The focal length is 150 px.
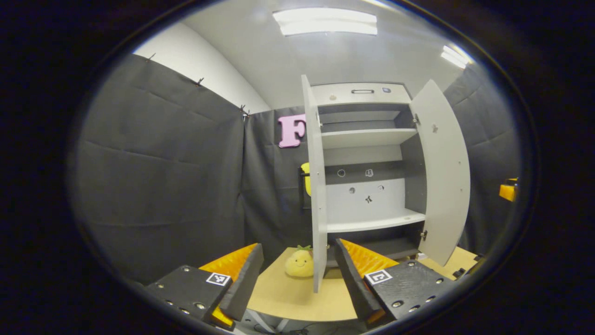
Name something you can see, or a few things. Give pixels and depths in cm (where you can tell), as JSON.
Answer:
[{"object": "table", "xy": [283, 298]}, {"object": "yellow plush toy", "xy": [300, 263]}, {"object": "white shoe cabinet", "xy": [367, 95], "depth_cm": 37.1}]

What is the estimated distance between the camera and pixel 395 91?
339mm

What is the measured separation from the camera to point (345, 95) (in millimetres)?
393

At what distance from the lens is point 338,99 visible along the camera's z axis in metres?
0.398

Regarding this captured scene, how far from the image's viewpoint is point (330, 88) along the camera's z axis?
0.408 meters
